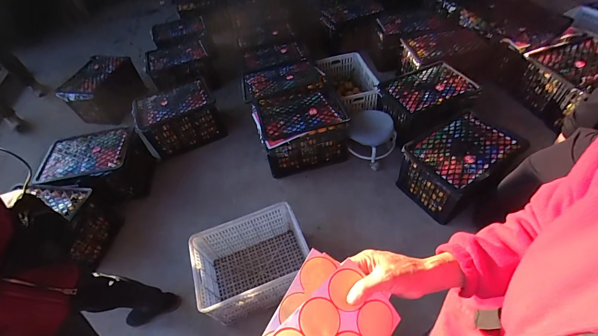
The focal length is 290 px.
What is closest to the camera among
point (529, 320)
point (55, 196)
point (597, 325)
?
point (597, 325)

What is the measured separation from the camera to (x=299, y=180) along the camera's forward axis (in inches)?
73.43

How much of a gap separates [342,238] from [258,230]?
0.497 meters

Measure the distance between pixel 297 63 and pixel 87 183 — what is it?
161.6cm

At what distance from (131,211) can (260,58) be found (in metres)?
1.530

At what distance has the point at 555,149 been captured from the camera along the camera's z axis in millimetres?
1107

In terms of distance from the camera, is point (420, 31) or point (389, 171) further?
point (420, 31)

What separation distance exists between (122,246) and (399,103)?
1.923 metres

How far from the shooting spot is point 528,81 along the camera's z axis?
2176 mm

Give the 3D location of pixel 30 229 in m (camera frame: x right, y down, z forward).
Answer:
(-0.653, 0.149, 0.706)

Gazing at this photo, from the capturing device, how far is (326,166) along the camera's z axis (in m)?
1.907

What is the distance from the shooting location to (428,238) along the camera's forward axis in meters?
1.623

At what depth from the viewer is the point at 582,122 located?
114.5cm

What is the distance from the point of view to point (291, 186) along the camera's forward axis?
185.2 cm

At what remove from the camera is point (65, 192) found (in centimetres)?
169.6

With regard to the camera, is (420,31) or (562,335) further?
(420,31)

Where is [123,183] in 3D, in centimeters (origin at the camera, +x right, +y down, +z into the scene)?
(-116.1, 10.4, 192.2)

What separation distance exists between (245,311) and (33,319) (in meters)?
0.811

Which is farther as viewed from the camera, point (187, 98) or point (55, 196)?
point (187, 98)

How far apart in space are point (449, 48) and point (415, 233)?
154.8cm

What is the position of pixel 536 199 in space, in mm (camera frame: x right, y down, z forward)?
(328, 43, 401)

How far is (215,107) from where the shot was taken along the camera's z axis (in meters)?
2.242

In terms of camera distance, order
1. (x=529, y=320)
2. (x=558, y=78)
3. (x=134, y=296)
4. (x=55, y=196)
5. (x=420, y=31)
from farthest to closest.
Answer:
1. (x=420, y=31)
2. (x=558, y=78)
3. (x=55, y=196)
4. (x=134, y=296)
5. (x=529, y=320)
